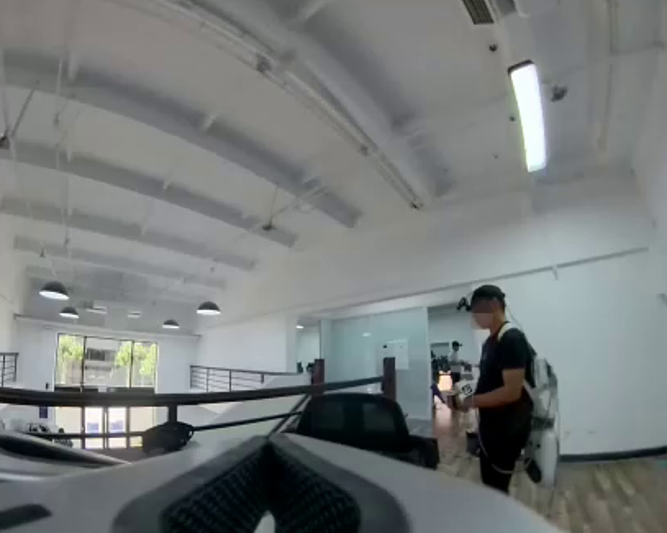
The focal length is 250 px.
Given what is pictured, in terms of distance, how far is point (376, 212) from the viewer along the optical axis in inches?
166.34

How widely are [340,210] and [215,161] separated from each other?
6.681 ft

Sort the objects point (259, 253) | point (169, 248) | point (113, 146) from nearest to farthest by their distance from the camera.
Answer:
point (113, 146)
point (169, 248)
point (259, 253)

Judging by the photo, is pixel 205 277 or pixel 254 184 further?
pixel 205 277

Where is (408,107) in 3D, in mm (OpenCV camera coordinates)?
(790, -1572, 2364)

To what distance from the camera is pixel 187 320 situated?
6.211 m

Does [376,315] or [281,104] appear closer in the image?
[281,104]

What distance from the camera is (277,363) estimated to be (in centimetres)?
494.1

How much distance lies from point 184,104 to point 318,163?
171.7 centimetres

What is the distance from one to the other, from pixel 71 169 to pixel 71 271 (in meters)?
3.529

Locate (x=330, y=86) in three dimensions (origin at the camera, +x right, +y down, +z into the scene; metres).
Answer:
(0.036, -1.536, 1.968)

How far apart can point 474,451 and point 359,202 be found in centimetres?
381.1

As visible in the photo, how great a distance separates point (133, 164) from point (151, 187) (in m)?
0.454

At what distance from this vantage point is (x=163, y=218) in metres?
3.787

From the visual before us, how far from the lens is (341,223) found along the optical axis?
13.813 feet

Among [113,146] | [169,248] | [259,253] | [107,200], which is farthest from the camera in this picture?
[259,253]

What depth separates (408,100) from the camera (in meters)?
2.293

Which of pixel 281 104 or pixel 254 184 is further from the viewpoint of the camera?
pixel 254 184

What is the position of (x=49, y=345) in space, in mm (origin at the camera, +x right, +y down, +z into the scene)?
(-6671, 1615, 3283)

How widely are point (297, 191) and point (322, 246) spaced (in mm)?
1599

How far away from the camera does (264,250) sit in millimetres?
5307

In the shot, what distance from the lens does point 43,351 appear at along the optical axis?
10.178ft

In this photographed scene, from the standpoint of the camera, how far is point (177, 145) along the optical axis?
252.2 cm
